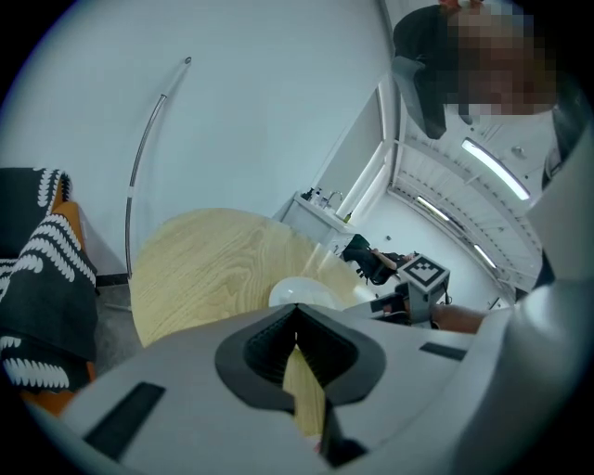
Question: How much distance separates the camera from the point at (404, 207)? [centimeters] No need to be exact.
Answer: 378 centimeters.

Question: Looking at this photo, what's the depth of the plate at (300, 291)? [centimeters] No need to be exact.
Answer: About 26 centimeters.

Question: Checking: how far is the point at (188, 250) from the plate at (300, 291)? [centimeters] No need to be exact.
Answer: Around 22 centimeters, point to point.

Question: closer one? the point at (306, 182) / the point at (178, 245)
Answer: The point at (178, 245).

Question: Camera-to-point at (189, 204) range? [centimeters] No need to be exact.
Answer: Close to 58 centimeters.

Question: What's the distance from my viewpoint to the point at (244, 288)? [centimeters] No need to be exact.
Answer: About 21 centimeters from the camera.

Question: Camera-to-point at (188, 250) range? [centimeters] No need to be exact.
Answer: Roughly 21 centimeters.

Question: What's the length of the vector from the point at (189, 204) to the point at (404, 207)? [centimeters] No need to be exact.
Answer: My estimate is 512 centimeters.

